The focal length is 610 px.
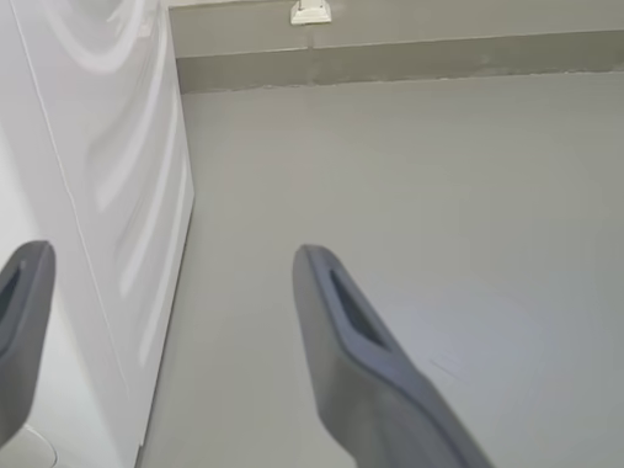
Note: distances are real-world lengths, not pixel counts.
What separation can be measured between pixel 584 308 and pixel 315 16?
62.7 centimetres

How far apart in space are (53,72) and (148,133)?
0.234 meters

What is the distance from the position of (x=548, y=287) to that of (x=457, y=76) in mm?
460

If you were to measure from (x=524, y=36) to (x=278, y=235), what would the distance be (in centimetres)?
54.0

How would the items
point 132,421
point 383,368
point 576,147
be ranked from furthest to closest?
point 576,147
point 132,421
point 383,368

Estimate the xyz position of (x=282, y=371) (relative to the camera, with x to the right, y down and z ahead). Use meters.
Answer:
(-0.031, 0.134, 0.630)

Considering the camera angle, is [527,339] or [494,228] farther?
[494,228]

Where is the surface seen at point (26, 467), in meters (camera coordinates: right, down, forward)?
(-0.231, 0.195, 0.486)

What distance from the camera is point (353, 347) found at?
0.300 ft

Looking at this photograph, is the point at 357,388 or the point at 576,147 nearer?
the point at 357,388

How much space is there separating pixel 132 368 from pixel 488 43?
0.783 metres

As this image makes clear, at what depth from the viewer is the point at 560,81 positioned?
1048mm

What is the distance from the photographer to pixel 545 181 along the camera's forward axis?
85.7 centimetres

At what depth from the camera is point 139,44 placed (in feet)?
1.701

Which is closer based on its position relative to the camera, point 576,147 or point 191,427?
point 191,427

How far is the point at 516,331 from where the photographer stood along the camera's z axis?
67.6cm

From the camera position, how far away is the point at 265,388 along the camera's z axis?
613mm

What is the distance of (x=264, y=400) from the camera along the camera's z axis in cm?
60.5

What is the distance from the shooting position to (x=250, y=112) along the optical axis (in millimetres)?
1009

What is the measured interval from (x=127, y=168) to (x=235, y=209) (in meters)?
0.327

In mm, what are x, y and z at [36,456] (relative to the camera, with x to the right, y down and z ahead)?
(-217, 181, 473)

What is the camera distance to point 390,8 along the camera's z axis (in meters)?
1.124

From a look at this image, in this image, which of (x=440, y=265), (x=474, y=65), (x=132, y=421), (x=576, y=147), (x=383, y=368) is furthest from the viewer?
(x=474, y=65)
